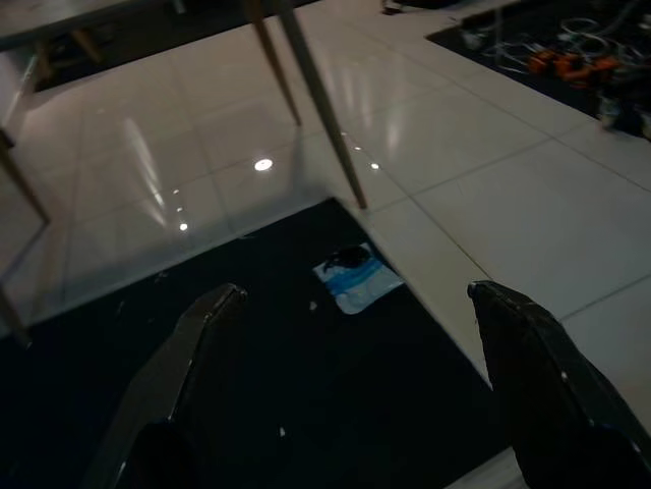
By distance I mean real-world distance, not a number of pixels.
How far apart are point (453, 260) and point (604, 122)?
0.76m

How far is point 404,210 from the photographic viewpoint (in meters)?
1.22

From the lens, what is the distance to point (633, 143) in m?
1.25

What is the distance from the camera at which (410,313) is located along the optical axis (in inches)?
38.20

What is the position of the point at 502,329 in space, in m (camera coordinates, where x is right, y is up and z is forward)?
(0.039, -0.019, 0.093)

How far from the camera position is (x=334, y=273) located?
3.566ft

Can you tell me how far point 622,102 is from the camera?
1.27 meters

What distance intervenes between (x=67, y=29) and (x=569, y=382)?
922 mm

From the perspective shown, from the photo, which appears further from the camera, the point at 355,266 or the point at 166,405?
the point at 355,266

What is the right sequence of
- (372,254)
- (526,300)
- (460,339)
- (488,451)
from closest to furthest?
(526,300)
(488,451)
(460,339)
(372,254)

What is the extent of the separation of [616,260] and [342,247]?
0.67 metres

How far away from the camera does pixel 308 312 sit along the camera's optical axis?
3.360 feet

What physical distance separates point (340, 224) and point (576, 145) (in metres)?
0.78

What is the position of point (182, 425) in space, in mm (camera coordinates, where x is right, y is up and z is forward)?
(-23, -29, 66)

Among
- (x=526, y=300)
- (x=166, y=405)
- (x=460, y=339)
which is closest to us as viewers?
(x=166, y=405)

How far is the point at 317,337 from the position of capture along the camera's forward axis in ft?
3.18

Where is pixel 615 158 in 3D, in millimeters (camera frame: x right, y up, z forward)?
(845, 250, 1222)

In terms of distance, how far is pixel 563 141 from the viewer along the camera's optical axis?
1.32 meters

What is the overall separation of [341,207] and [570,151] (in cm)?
72.8

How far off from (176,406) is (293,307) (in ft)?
3.24

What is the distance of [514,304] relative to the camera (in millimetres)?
92

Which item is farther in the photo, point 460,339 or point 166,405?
point 460,339

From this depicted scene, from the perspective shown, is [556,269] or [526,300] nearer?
[526,300]
